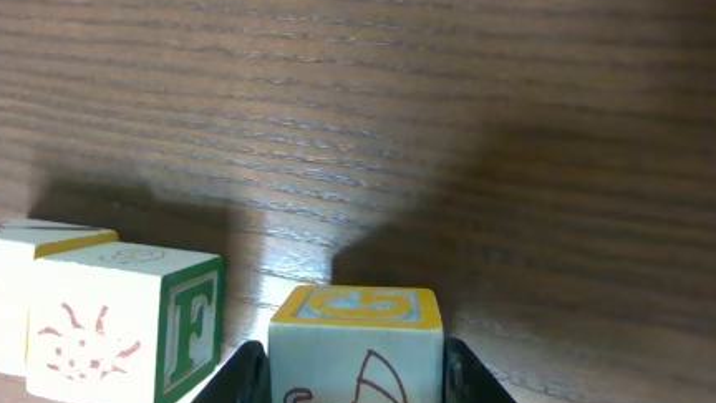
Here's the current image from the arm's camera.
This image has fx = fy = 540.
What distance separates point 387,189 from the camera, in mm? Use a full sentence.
Point 387,189 appears at a camera distance of 126mm.
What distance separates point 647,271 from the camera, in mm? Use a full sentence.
Point 647,271 appears at a camera distance of 117mm.
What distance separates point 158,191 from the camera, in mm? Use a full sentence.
Point 158,191 appears at a camera distance of 138mm.
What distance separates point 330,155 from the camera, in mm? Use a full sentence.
Point 330,155 appears at a camera distance of 129mm.
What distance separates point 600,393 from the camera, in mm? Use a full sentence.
Point 600,393 appears at a camera distance of 120mm.
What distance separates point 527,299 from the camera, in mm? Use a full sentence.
Point 527,299 appears at a camera distance of 122mm.
